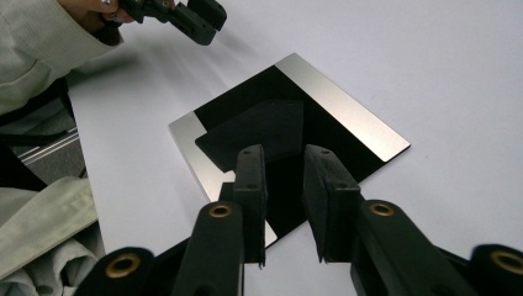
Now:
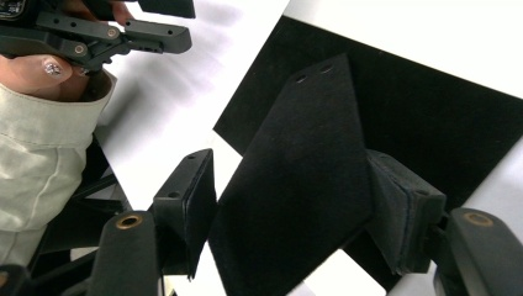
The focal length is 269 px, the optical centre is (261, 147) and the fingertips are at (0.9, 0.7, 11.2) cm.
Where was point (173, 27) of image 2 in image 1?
[207, 24]
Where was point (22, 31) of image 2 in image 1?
out of view
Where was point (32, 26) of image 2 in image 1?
out of view
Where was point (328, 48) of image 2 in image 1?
[295, 95]
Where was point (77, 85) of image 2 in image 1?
[92, 25]
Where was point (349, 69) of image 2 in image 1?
[303, 110]
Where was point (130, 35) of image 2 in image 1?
[176, 12]
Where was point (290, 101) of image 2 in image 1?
[259, 112]
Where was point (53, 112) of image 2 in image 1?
[69, 30]
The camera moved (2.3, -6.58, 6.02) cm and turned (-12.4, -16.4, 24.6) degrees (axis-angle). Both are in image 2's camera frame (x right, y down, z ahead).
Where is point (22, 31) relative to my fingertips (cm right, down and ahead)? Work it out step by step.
In image 1: out of view, so can't triangulate
Depth ≈ 18.1 cm
Right of the camera ≈ -16.2 cm
Down from the camera ≈ -7.9 cm
From the fingertips = (right, down, depth) − fingertips = (-16.2, -7.9, 18.1) − (0.9, 0.7, 11.2) = (-17.1, -8.6, 6.9) cm
Is that point where the fingertips would close? no
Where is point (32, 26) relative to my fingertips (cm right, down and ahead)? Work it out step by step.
In image 1: out of view, so can't triangulate
Depth ≈ 18.7 cm
Right of the camera = (x − centre x) × depth ÷ focal length = (32 − 261) × 18.7 ÷ 269 = -15.9 cm
Down from the camera = (y − centre y) × depth ÷ focal length = (26 − 147) × 18.7 ÷ 269 = -8.4 cm
From the fingertips = (right, down, depth) − fingertips = (-15.9, -8.4, 18.7) − (0.9, 0.7, 11.2) = (-16.8, -9.1, 7.5) cm
Is that point where the fingertips would close? no
